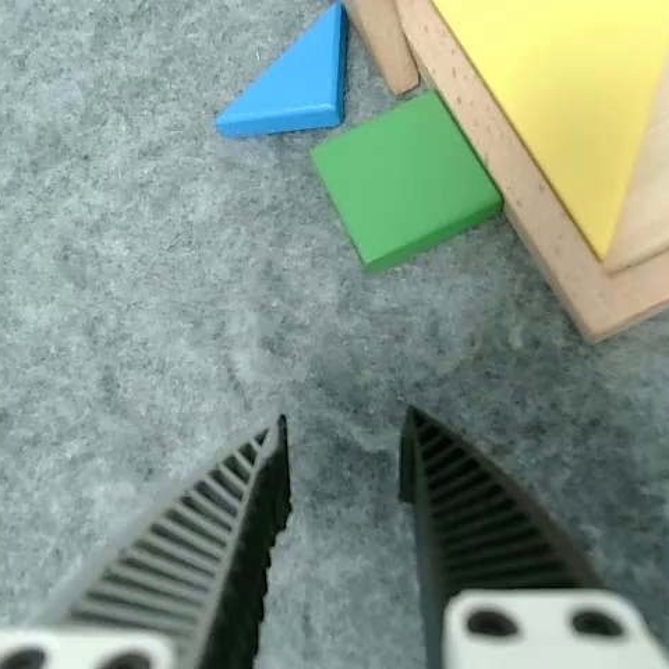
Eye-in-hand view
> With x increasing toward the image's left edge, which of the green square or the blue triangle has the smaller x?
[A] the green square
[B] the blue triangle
A
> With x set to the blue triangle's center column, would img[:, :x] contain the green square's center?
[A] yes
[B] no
B
